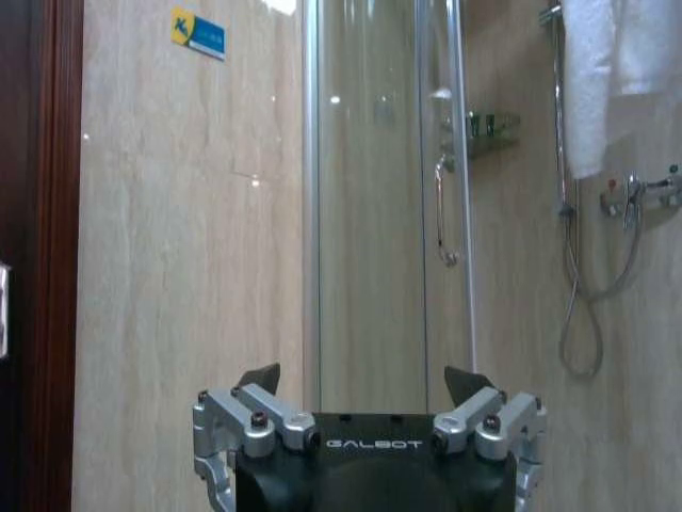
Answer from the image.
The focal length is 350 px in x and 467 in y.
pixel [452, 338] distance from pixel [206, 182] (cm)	60.7
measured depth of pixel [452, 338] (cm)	65.3
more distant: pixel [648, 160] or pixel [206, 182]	pixel [648, 160]
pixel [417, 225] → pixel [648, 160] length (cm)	88.9
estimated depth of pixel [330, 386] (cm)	90.8
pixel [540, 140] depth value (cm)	128.9
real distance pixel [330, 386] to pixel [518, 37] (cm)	125.2
